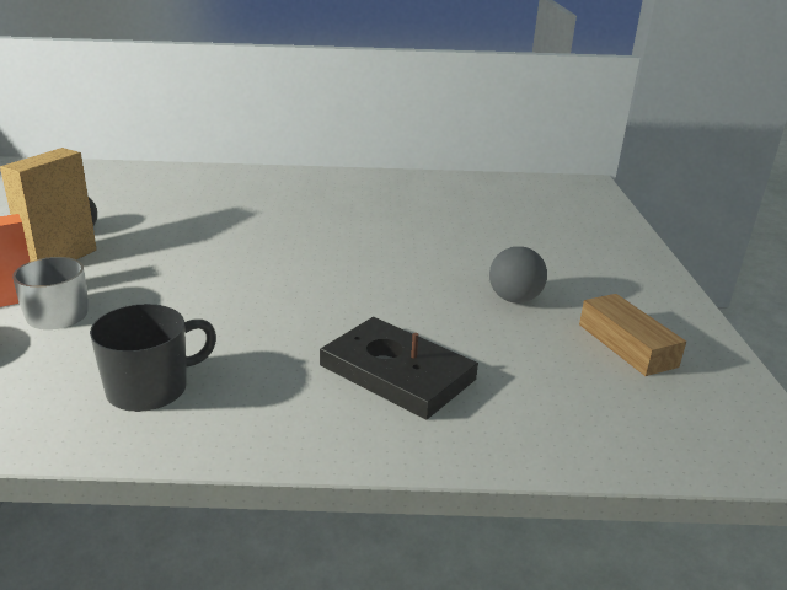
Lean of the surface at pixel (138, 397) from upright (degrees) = 4
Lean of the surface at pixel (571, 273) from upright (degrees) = 90
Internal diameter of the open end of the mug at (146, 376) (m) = 0.081
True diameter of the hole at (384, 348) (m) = 0.036
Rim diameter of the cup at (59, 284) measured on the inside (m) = 0.065
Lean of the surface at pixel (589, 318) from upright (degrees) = 0
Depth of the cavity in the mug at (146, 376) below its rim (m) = 0.065
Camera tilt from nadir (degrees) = 61
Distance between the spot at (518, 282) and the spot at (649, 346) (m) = 0.159
